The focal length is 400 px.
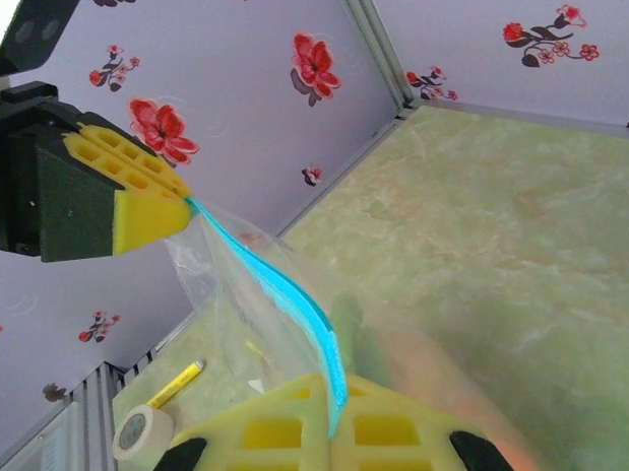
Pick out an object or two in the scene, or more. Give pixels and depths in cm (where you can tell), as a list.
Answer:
- zipper (287, 288)
- yellow pen (177, 384): 53.8 cm

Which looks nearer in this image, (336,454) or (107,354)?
(336,454)

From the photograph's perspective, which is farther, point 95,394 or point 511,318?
point 95,394

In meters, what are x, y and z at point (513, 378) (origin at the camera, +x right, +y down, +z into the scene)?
(0.170, 0.122, 0.333)

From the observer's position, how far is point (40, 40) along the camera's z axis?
0.171m

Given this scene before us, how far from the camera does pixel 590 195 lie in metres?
0.403

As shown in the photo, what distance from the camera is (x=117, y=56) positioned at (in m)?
0.543

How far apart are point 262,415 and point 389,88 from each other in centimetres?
75.8

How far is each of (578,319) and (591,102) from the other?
0.288 meters

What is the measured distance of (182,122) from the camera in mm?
613

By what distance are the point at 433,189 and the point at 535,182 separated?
0.412 feet

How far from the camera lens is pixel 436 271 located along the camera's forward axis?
446 millimetres

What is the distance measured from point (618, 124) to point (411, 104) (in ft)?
1.177

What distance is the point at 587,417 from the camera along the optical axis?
0.289 m

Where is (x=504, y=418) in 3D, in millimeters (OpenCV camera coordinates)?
(155, 149, 317)

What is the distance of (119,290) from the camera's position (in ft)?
2.173

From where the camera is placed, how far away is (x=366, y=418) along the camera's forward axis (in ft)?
0.231
